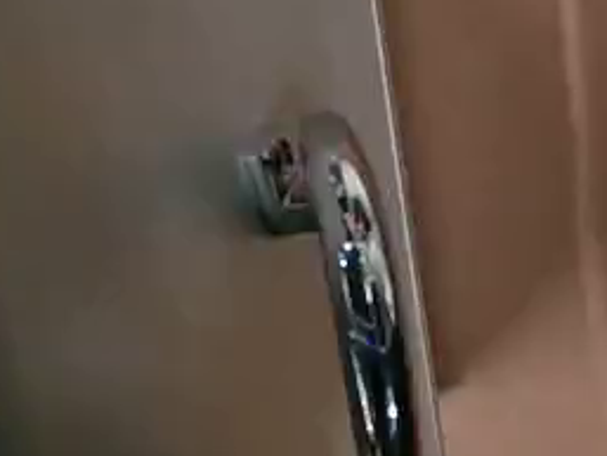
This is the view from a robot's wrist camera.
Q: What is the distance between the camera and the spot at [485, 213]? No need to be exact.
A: 366 mm.
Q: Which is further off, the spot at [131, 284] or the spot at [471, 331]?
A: The spot at [471, 331].
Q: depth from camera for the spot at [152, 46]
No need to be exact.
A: 165 mm.
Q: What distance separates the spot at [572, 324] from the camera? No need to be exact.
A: 370 mm.
